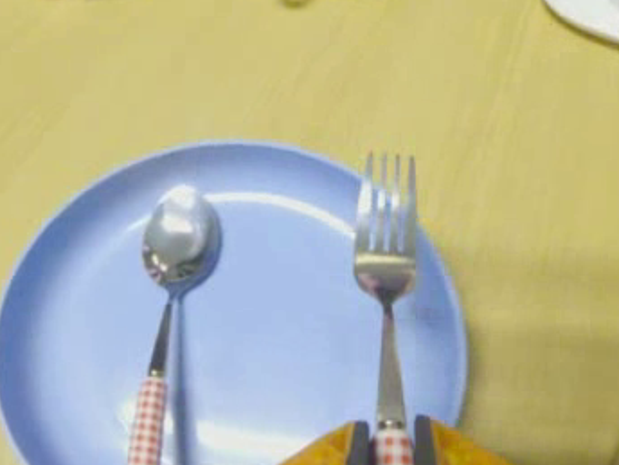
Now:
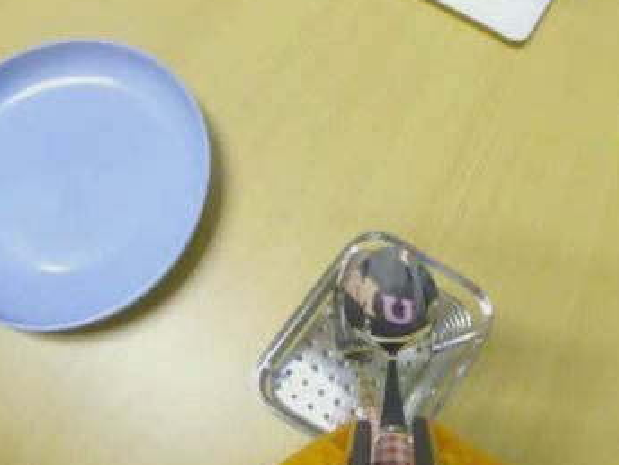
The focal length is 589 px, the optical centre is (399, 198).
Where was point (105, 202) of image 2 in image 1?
[307, 355]
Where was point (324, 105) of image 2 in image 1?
[546, 179]
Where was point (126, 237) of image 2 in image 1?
[355, 398]
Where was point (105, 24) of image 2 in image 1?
[219, 113]
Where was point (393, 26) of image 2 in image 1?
[577, 72]
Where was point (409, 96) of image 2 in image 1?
out of view
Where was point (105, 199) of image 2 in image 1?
[305, 350]
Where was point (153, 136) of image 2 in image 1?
[349, 253]
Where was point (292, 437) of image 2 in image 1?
out of view
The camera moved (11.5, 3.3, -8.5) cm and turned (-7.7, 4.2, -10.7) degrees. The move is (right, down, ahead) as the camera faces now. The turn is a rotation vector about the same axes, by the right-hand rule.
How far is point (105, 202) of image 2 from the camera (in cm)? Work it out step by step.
Same point in image 1: (307, 355)
Lens distortion: too large to triangulate
Depth by eye ≈ 34.1 cm
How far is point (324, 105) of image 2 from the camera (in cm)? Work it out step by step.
Same point in image 1: (546, 179)
Lens distortion: too large to triangulate
Depth by eye ≈ 40.6 cm
